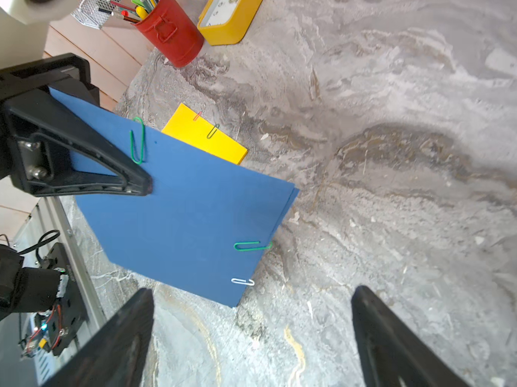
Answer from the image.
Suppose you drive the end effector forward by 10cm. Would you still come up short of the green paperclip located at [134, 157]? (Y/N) N
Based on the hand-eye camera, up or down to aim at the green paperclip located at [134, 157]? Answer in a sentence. Shift up, then it points at the green paperclip located at [134, 157].
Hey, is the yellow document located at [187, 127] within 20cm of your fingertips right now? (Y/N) N
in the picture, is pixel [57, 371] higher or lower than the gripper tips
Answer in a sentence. Pixel [57, 371] is lower in the picture.
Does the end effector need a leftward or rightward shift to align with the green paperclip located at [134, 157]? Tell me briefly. Left, that's it.
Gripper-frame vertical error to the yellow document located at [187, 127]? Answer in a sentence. The up/down move of the end effector in its own frame that lines it up with the yellow document located at [187, 127] is 7.1cm down.
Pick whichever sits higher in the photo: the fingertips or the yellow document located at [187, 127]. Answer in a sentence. The yellow document located at [187, 127] is higher in the photo.
